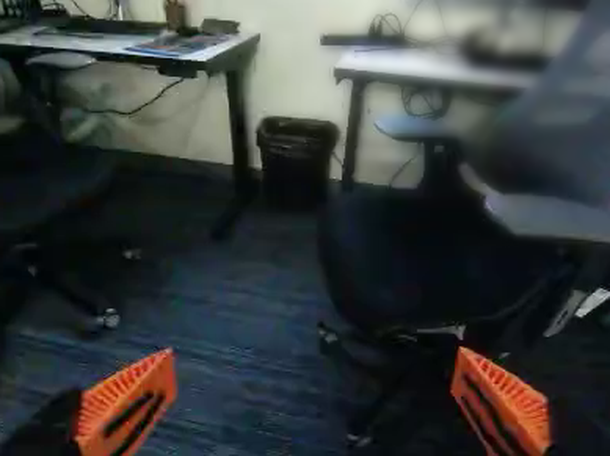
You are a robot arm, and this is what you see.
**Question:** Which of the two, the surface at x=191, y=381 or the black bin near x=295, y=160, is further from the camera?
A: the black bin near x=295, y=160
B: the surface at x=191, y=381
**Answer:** A

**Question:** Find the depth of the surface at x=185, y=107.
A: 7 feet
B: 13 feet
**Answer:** A

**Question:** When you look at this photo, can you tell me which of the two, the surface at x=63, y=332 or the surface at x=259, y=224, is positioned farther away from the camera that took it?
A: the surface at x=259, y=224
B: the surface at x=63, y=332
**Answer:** A

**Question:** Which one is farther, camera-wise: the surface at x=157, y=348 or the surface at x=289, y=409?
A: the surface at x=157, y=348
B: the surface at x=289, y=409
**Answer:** A

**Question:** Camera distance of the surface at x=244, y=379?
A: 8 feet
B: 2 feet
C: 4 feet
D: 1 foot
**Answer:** C

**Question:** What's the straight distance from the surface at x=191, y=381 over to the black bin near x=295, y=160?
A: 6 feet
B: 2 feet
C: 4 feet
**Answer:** C

